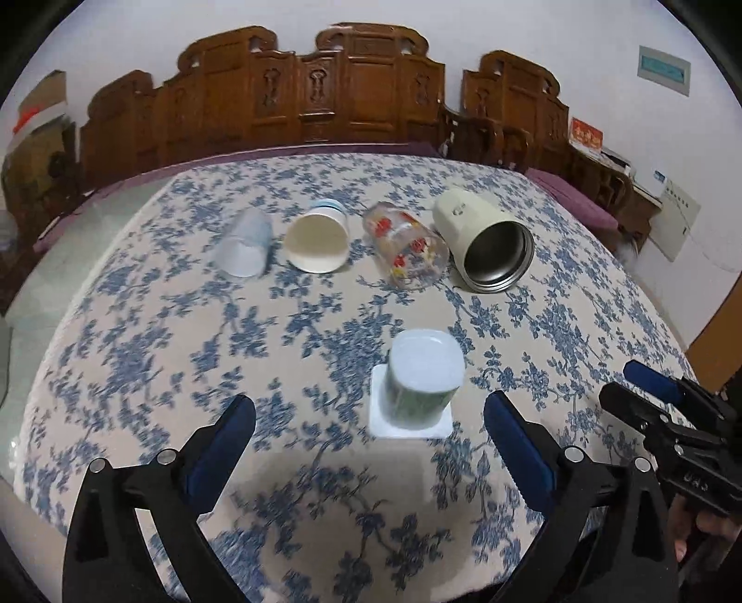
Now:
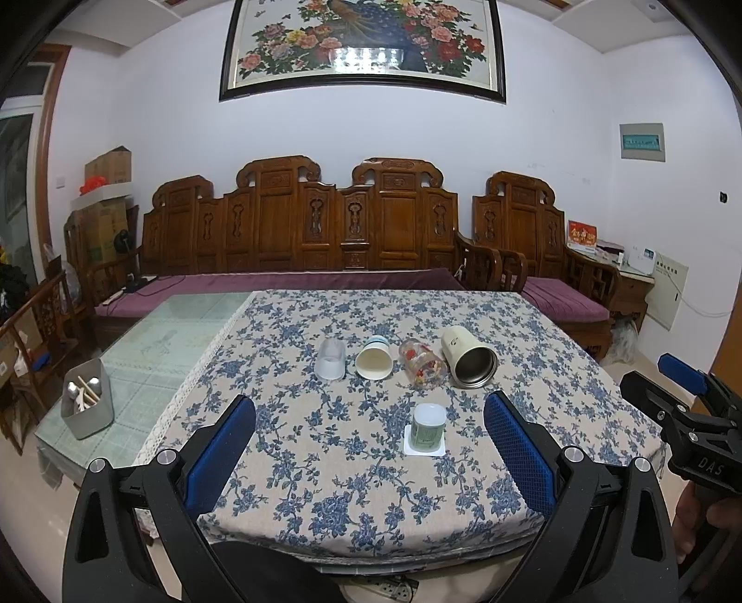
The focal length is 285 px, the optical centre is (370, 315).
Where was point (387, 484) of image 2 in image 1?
[335, 508]
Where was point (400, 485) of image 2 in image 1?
[363, 510]
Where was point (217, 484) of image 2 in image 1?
on the gripper
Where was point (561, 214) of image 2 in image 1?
[565, 108]
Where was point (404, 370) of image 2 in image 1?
[371, 255]
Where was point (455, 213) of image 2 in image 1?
[441, 84]
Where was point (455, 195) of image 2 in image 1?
[442, 66]
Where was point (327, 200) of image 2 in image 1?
[284, 69]
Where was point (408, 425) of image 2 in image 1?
[379, 365]
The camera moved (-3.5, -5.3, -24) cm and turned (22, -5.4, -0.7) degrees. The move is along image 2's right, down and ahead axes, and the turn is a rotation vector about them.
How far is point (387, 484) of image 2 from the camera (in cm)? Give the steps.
Same point in image 1: (335, 508)
Lens distortion: too large to triangulate
Estimated depth ≈ 33.8 cm
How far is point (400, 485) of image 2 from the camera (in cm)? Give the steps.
Same point in image 1: (363, 510)
Lens distortion: too large to triangulate
Estimated depth ≈ 33.7 cm
